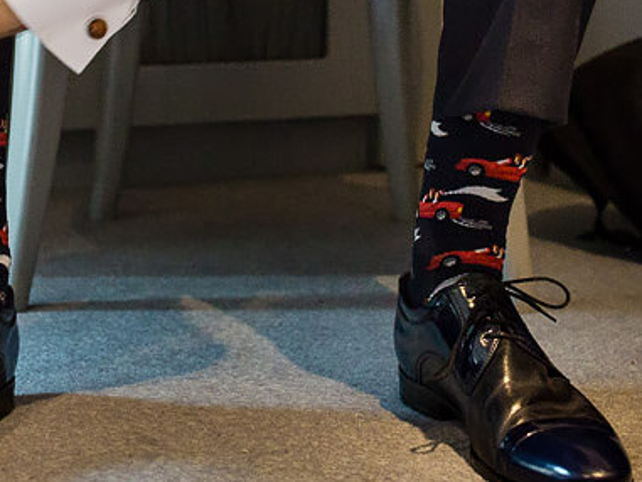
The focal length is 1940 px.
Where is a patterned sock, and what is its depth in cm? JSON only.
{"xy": [467, 196], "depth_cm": 154.4}
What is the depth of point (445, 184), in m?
1.550
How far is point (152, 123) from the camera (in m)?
2.598
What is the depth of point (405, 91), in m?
2.312
